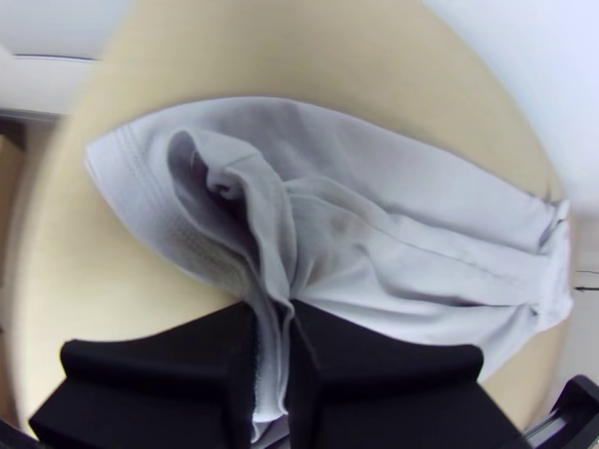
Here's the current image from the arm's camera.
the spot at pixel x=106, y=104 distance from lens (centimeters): 9.8
